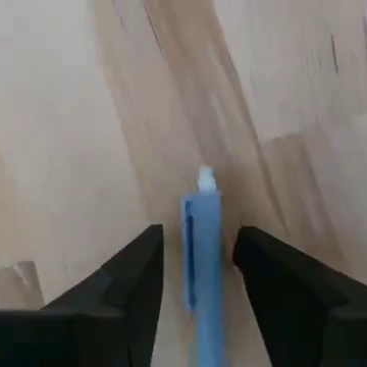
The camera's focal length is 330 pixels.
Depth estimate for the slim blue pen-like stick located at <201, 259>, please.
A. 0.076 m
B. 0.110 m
B

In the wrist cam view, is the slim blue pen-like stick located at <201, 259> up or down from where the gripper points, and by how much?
0.007 m down

